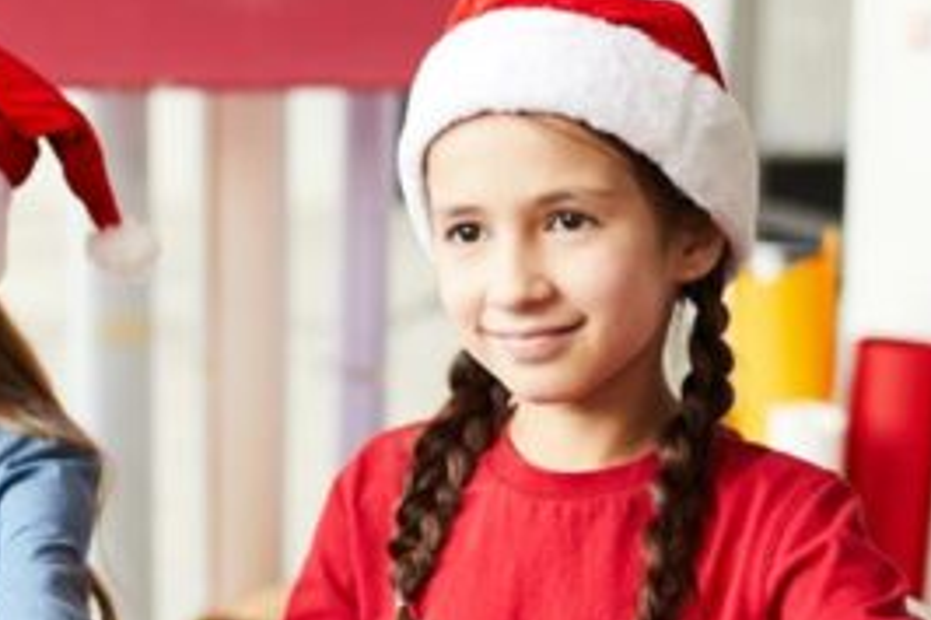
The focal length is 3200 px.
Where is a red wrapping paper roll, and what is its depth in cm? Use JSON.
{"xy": [897, 446], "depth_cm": 262.3}
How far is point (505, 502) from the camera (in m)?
1.51
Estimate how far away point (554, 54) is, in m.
1.40
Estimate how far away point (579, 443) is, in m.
1.49
